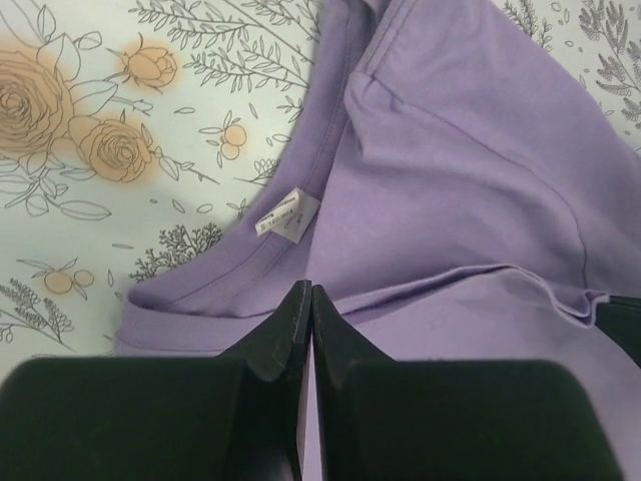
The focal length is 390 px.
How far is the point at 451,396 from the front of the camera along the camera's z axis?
0.03m

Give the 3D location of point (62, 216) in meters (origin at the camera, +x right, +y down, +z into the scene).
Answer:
(-0.111, -0.012, 0.173)

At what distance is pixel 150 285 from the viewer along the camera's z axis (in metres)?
0.19

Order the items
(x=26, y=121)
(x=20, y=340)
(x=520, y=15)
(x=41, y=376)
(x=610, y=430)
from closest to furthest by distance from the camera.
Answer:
(x=41, y=376), (x=26, y=121), (x=20, y=340), (x=520, y=15), (x=610, y=430)

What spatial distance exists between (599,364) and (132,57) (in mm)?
372

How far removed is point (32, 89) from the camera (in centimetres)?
15.8

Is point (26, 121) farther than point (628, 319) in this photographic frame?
No

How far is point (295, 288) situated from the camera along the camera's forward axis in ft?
0.44

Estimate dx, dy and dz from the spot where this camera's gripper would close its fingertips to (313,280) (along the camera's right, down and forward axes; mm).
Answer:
(2, 1, 54)

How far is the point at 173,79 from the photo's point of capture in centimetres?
17.0

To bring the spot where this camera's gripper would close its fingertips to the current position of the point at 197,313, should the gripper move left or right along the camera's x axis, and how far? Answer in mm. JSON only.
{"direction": "left", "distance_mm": 56}

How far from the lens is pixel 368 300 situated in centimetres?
21.8

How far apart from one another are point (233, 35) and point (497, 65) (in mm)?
125

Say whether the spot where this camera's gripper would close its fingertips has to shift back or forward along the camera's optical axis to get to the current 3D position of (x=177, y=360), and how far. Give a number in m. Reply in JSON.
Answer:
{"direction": "back", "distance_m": 0.116}

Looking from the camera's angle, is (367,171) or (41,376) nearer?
(41,376)

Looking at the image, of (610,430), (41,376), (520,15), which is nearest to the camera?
(41,376)

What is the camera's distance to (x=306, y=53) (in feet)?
0.60

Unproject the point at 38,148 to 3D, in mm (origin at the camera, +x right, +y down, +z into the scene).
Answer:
(-116, -40, 164)

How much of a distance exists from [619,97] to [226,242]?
0.25 m

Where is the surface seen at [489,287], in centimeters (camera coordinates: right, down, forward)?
(11.1, 2.7, 24.6)

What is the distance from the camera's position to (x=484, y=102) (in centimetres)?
19.8

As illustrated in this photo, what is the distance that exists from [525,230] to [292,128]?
0.515ft

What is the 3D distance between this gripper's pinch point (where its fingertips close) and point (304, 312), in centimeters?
4.1

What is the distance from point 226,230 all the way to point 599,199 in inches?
9.28

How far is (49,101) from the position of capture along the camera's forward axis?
0.16 meters

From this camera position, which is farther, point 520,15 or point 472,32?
point 520,15

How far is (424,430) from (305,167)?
0.559 ft
